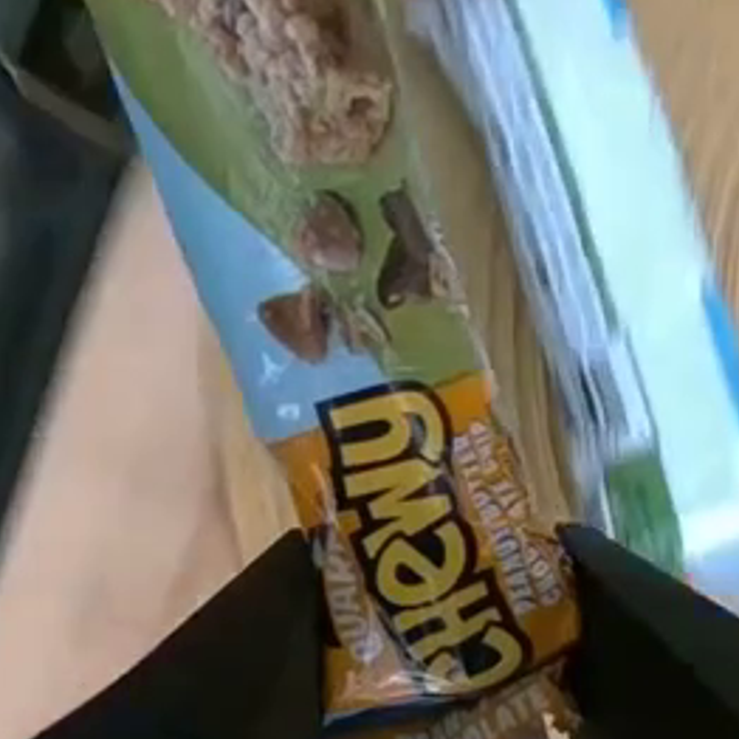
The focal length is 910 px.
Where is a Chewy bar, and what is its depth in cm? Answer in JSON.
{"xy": [523, 21], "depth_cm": 14.7}
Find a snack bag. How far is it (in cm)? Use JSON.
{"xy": [235, 9], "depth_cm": 9.2}
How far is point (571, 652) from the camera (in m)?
0.088
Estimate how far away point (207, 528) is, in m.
0.187
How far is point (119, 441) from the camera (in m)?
0.190
